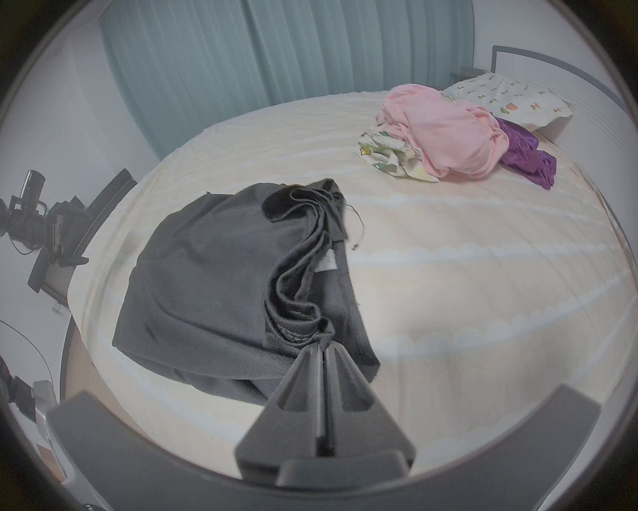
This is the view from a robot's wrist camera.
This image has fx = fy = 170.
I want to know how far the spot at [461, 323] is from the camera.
10.3 centimetres
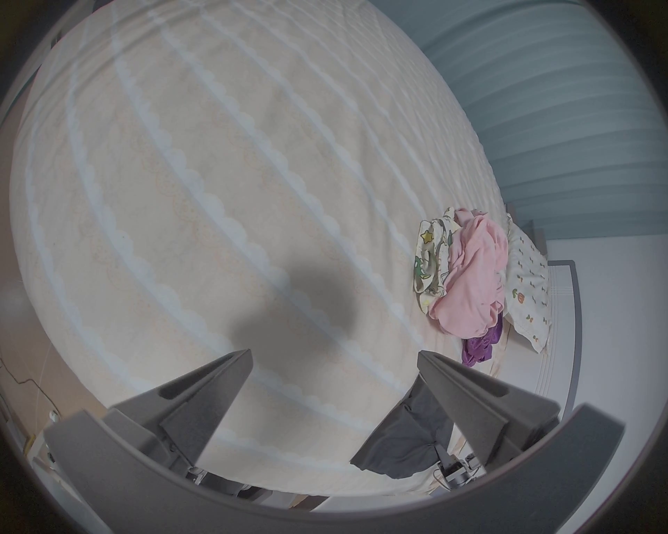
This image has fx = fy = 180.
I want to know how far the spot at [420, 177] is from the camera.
28.2 centimetres
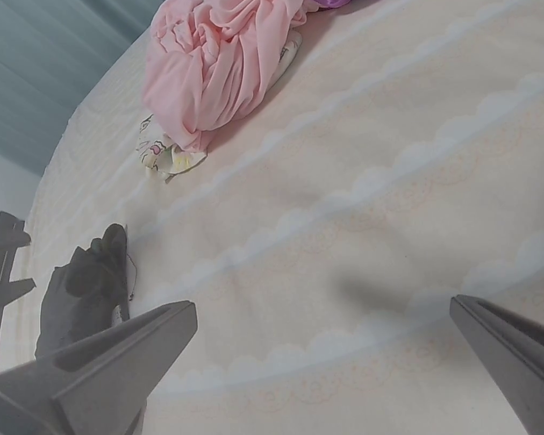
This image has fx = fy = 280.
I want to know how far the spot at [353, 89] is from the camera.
18.7 centimetres
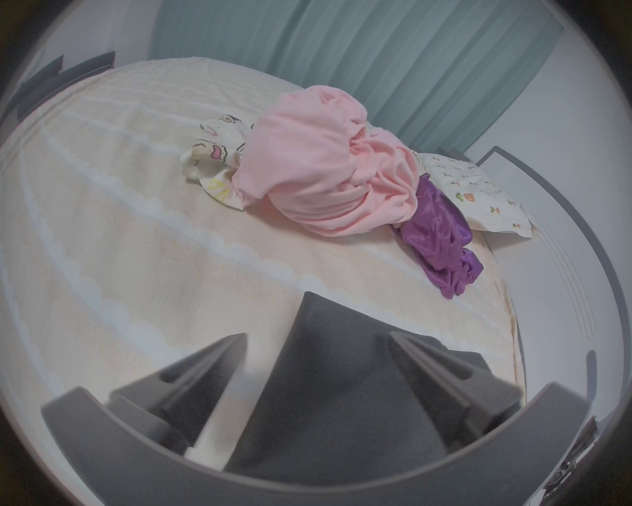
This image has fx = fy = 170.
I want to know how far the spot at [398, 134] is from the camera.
108.8 centimetres
